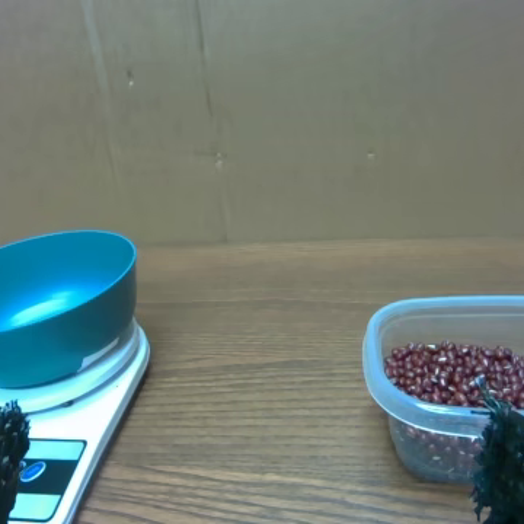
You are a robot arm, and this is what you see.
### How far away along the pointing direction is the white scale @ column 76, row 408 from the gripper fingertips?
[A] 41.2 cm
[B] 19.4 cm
B

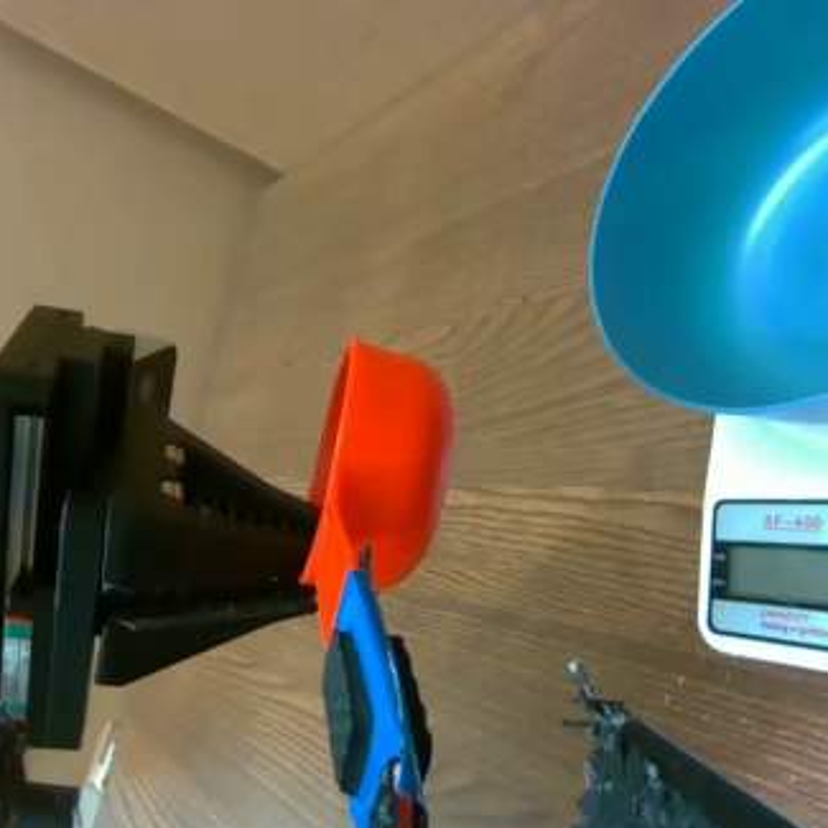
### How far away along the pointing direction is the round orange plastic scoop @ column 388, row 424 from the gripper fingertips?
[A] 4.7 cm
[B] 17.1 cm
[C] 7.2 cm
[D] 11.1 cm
D

